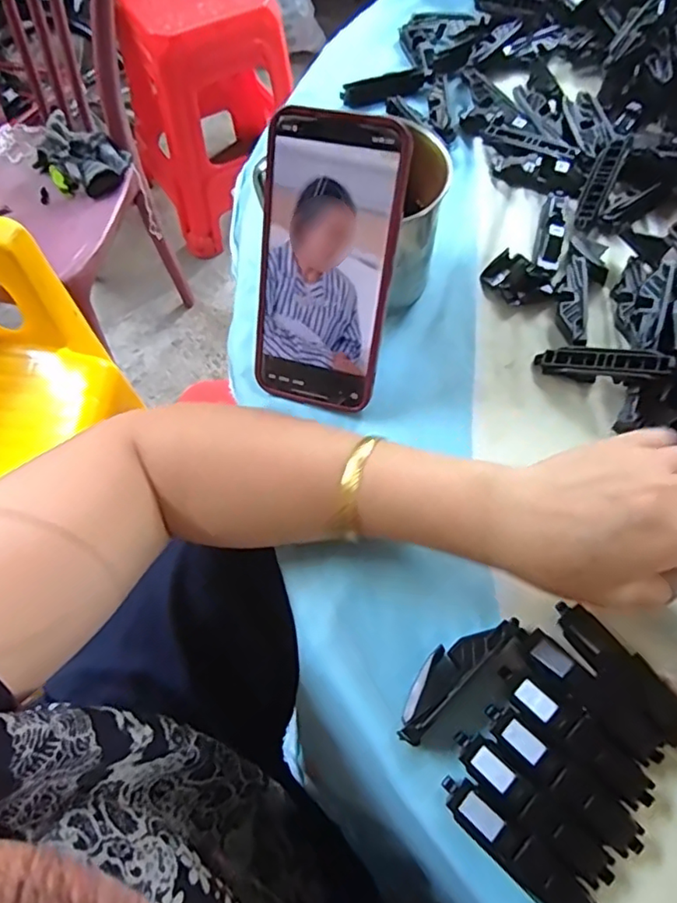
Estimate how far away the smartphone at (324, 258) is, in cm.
33.6
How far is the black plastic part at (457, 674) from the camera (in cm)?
29.3
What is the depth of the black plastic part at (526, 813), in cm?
26.6
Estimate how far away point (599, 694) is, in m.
0.278
